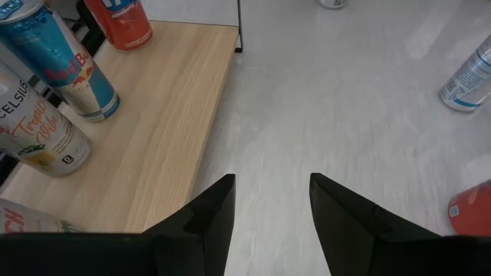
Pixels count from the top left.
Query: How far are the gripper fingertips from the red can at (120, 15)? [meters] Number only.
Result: 0.322
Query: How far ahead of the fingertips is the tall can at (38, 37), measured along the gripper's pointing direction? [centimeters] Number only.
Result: 12.8
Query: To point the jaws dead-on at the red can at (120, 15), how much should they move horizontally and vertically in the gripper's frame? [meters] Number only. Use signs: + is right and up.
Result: (-0.174, 0.098)
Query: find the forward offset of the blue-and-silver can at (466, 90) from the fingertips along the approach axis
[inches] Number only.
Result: 9.0
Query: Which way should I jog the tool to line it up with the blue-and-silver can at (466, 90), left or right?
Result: right
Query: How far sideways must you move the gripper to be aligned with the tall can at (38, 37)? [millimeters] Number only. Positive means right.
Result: -187
